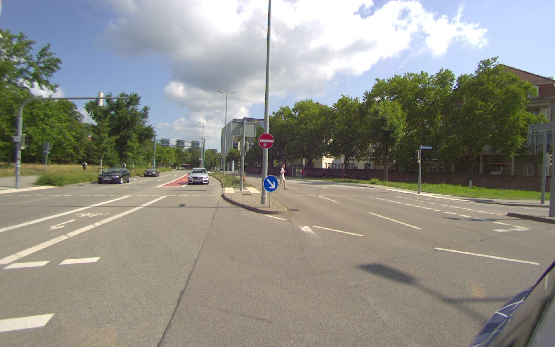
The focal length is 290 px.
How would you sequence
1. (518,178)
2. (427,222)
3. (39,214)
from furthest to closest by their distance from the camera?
(518,178)
(39,214)
(427,222)

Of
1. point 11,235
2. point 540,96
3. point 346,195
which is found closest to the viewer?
point 11,235

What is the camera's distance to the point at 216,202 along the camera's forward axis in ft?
40.8

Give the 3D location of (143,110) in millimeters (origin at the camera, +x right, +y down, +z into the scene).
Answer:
(-33284, -14738, 73381)

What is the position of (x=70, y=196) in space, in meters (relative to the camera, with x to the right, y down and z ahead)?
(-10.09, 1.25, 14.24)

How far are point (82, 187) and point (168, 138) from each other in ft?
152

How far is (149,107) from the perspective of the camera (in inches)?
2920

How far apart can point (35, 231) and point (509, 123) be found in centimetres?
4988

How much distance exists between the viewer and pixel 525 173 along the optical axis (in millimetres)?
50813

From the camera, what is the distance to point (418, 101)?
50.6 metres

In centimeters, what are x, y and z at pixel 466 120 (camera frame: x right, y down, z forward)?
(2808, -704, 4191)

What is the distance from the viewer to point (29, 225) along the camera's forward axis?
7157 millimetres

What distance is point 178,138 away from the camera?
64.9m

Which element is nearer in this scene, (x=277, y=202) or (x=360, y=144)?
(x=277, y=202)

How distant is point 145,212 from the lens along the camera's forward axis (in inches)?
372

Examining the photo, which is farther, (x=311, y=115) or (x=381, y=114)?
(x=311, y=115)

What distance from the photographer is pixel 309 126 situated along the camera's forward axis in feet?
202

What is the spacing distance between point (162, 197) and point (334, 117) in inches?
1985

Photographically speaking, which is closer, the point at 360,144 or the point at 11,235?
the point at 11,235

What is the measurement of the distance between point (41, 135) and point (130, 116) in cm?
4175

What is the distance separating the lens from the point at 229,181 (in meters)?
24.8

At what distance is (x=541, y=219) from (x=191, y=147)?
208 feet

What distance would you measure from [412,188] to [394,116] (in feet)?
36.3
